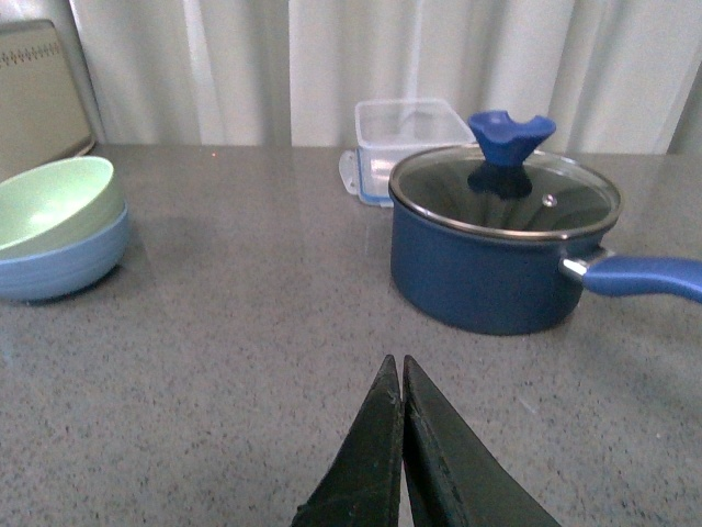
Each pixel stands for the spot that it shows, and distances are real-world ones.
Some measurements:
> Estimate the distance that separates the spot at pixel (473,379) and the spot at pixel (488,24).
~541 millimeters
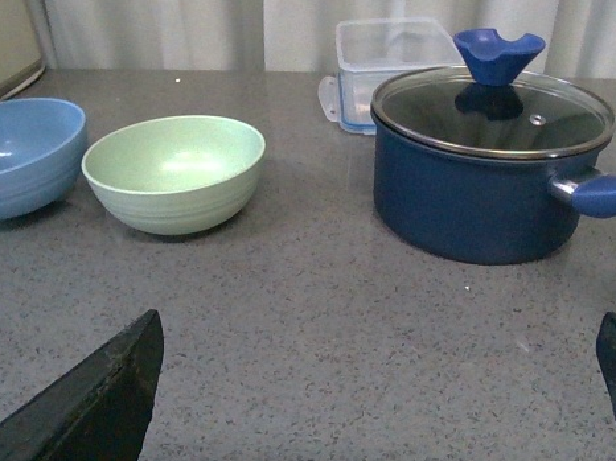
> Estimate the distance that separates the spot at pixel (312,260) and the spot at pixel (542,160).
~162 millimeters
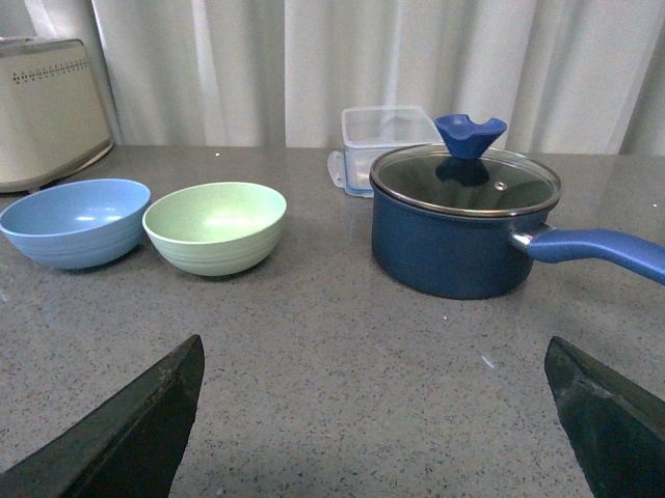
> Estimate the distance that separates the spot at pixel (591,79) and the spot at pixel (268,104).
~536 millimeters
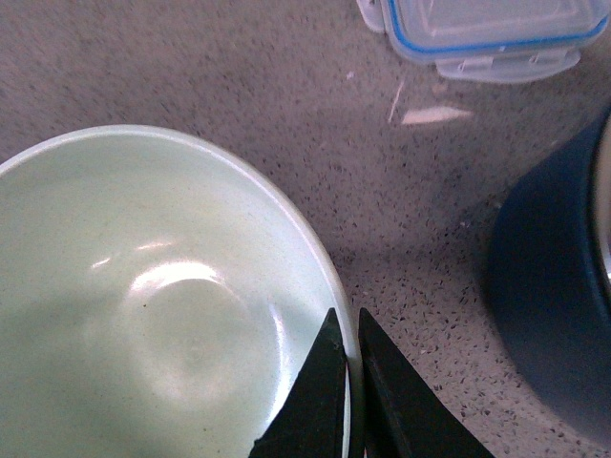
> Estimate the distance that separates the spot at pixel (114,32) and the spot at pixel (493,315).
~264 millimeters
